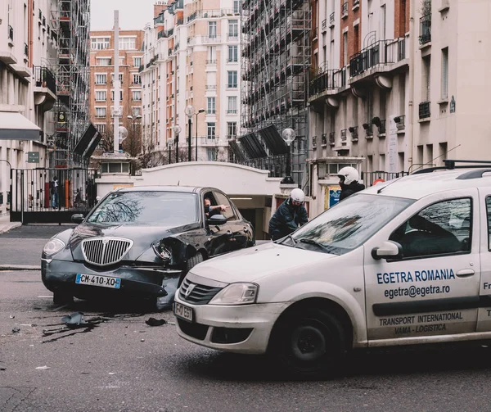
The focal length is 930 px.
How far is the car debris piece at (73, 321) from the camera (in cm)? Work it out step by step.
Endpoints: (62, 323), (84, 315)
True size ≈ 24.8 cm
Size in pixels = √((84 − 62)² + (323 − 315)²) = 23 px
Depth = focal length × true size / size in pixels = 930 × 24.8 / 23 = 1002.8 cm
